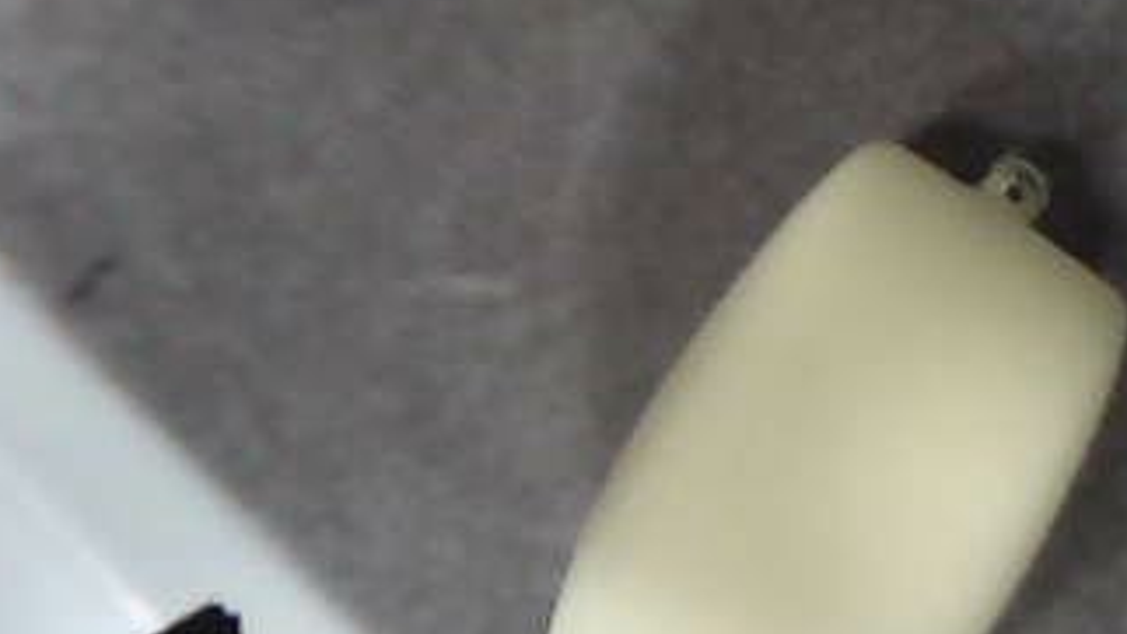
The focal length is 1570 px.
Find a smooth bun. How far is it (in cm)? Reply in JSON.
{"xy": [848, 478], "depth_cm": 14.4}
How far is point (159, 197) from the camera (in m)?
0.19
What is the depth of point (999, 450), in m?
0.14
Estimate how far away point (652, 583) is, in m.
0.15
